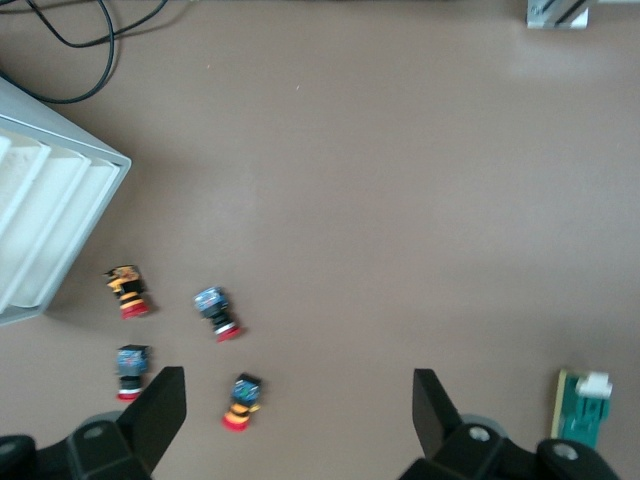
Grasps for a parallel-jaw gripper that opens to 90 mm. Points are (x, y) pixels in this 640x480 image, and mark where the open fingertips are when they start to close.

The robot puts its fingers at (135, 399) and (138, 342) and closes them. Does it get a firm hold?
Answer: Yes

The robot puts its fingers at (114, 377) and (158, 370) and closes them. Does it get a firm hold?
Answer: Yes

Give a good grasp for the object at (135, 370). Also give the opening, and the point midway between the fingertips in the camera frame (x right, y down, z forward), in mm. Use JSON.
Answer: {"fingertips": [[115, 369], [158, 369]], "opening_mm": 69, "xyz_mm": [-287, 192, 591]}

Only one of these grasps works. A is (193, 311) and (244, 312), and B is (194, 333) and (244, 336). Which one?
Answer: A

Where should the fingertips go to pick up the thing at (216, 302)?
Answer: [[205, 321], [236, 305]]

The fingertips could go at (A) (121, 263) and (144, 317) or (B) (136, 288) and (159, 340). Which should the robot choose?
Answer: A

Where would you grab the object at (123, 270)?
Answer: [[112, 299], [153, 281]]

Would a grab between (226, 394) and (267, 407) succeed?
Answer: Yes

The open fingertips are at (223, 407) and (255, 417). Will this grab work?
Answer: Yes

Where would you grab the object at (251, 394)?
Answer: [[228, 394], [266, 406]]

